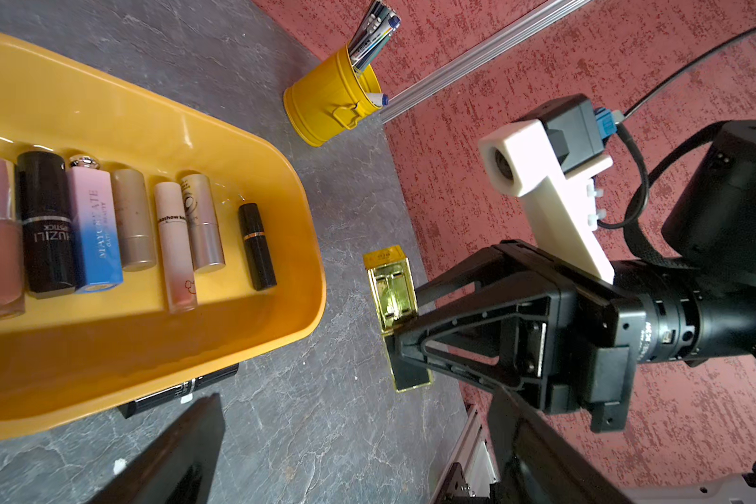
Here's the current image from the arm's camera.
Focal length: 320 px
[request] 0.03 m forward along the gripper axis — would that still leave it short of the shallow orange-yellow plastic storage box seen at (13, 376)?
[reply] Yes.
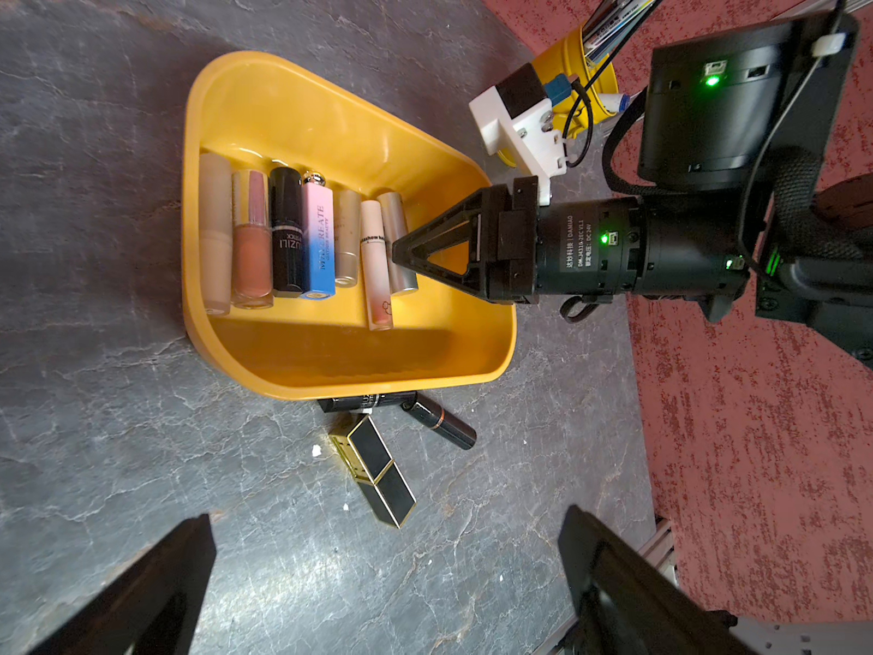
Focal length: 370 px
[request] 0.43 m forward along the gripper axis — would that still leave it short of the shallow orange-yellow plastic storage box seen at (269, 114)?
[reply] No.
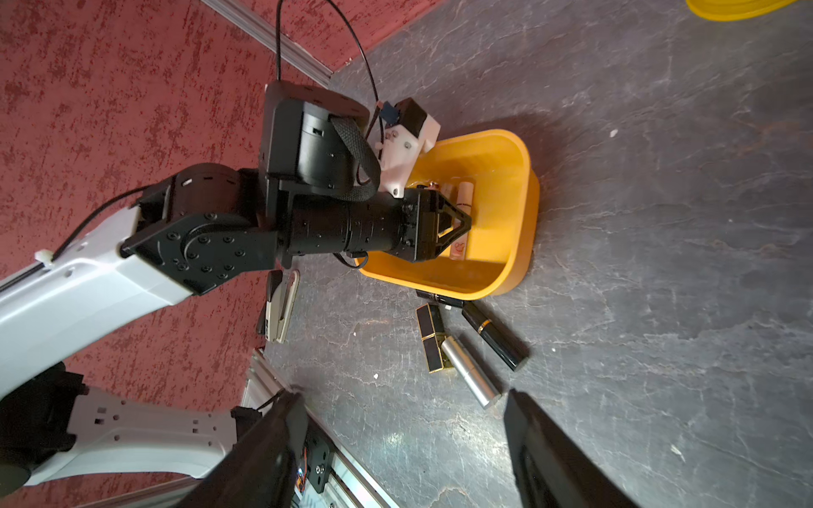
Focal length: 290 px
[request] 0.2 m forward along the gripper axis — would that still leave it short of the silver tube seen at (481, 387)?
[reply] No.
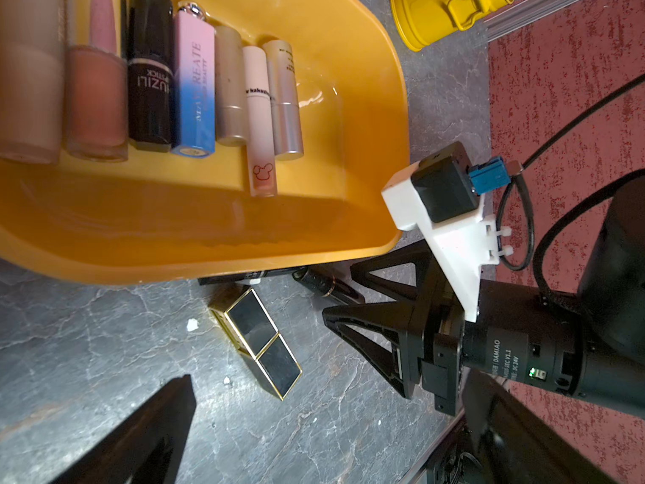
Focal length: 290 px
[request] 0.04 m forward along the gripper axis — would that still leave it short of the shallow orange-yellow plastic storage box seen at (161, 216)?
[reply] Yes.
